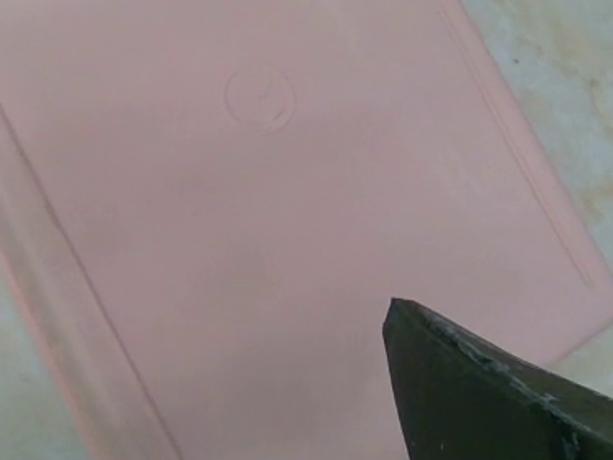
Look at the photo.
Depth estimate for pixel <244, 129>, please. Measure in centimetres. Pixel <244, 129> sits about 24.4 centimetres away.
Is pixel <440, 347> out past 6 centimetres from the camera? yes
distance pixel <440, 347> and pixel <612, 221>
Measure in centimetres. 30.5 centimetres
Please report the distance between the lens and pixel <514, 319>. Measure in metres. Estimated at 0.270 metres.
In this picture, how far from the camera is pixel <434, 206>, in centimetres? Depth: 26.6 centimetres.
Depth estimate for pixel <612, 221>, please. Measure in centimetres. Approximately 39.9 centimetres.
